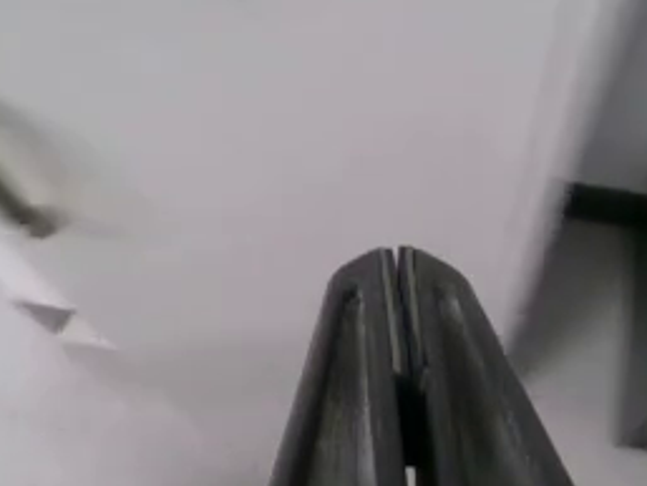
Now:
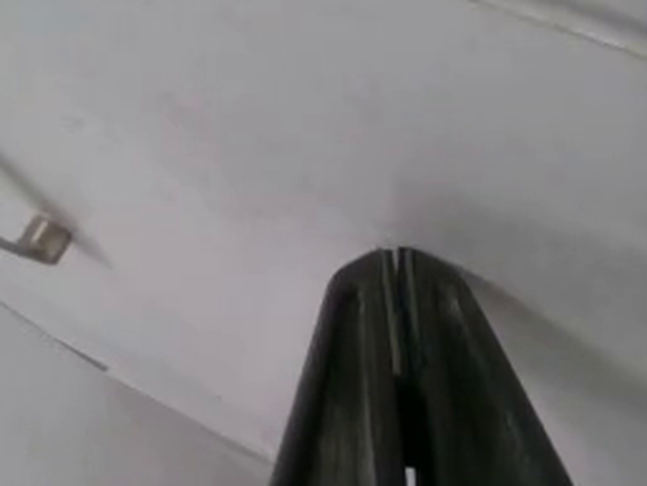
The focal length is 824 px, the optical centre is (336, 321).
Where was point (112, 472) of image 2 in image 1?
[82, 414]
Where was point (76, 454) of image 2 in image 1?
[47, 409]
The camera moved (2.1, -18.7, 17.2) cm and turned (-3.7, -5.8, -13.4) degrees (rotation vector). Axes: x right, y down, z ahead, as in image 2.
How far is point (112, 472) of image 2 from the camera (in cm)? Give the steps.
Same point in image 1: (82, 414)
Lens distortion: small
With the camera's turn undone = (82, 414) rotated by (3.7, 5.8, 13.4) degrees = (163, 309)
Shift in y = 309 - 472 = -163 px
Pixels from centre = 309 - 321 = -12 px
Depth = (focal length · move down - pixels from centre · move ahead) / shift = (824 · (-18.7) - (-12) · 17.2) / (-163) = (-15408.8 - (-206.4)) / (-163) = -15202.4 / (-163) = 93.3 cm
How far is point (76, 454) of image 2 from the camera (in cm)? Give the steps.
Same point in image 1: (47, 409)
Lens distortion: small
With the camera's turn undone = (47, 409) rotated by (3.7, 5.8, 13.4) degrees = (132, 297)
Shift in y = 297 - 454 = -157 px
Pixels from centre = 297 - 321 = -24 px
Depth = (focal length · move down - pixels from centre · move ahead) / shift = (824 · (-18.7) - (-24) · 17.2) / (-157) = (-15408.8 - (-412.8)) / (-157) = -14996 / (-157) = 95.5 cm
